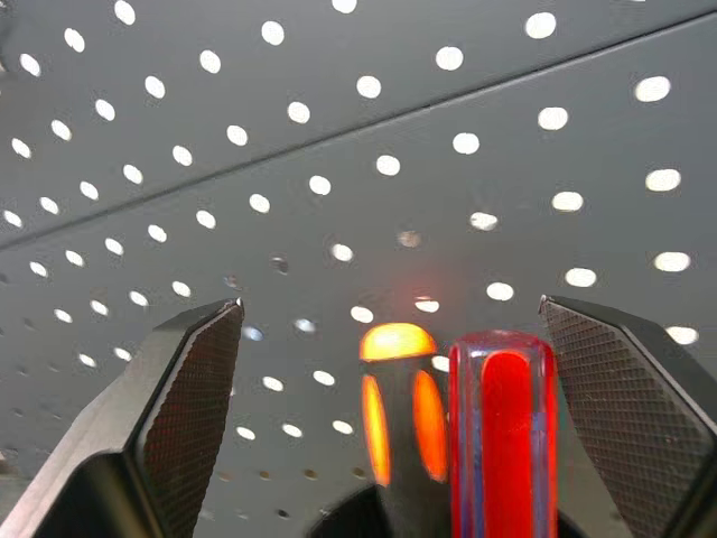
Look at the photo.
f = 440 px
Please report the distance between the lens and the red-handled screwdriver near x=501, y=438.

9.4 centimetres

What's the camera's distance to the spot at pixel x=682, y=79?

10.6 centimetres

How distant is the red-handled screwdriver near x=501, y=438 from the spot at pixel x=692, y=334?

7.3 centimetres

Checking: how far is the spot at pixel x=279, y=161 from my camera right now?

14.3 centimetres

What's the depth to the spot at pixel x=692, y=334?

12.4 centimetres

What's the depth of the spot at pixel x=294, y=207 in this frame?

14.7 centimetres

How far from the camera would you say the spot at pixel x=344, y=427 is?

16.4 centimetres

